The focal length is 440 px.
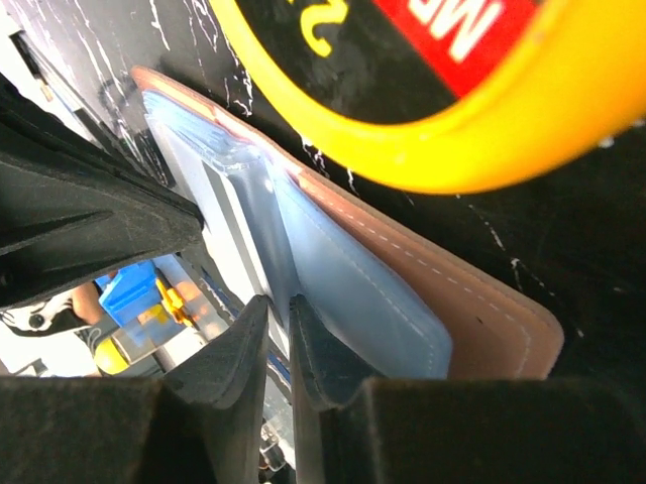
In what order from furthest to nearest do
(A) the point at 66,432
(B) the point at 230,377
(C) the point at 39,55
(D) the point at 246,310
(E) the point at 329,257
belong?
(C) the point at 39,55 → (D) the point at 246,310 → (E) the point at 329,257 → (B) the point at 230,377 → (A) the point at 66,432

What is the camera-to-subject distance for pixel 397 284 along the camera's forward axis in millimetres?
83

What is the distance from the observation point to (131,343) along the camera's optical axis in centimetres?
77.0

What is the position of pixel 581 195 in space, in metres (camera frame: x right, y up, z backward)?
(0.030, 0.006, -0.054)

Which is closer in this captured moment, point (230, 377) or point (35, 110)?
point (230, 377)

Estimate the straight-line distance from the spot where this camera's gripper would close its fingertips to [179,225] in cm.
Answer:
5.0

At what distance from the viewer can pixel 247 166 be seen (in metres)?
0.111

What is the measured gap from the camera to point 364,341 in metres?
0.103

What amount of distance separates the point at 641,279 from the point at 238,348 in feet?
0.230

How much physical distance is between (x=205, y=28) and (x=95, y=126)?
1.177 ft

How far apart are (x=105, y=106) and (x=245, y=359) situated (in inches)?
10.35

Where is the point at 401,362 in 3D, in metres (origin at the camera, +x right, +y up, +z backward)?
(0.016, -0.025, -0.090)

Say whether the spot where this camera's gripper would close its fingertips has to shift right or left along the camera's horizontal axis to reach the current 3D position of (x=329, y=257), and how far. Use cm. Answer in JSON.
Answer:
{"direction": "right", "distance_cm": 1.7}

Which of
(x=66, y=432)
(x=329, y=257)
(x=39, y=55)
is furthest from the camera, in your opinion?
(x=39, y=55)

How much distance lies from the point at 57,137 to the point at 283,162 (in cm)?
9.3

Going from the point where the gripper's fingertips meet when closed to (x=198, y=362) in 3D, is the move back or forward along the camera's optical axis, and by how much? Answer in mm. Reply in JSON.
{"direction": "back", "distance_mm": 64}

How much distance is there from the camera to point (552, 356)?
0.067 meters

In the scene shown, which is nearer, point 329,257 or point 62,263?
point 329,257

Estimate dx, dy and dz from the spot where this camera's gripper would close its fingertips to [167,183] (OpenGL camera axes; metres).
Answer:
(-0.077, 0.056, -0.106)

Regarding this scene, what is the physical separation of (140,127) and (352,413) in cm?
22.8

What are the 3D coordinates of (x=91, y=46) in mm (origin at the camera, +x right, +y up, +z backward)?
(-120, 102, -216)

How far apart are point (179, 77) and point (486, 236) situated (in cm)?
11.3

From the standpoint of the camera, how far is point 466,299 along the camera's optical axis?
0.075 metres

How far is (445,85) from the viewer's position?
1.33 inches

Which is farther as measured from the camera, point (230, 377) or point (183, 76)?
point (183, 76)

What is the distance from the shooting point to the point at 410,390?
0.110ft

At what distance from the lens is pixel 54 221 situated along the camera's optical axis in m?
0.146
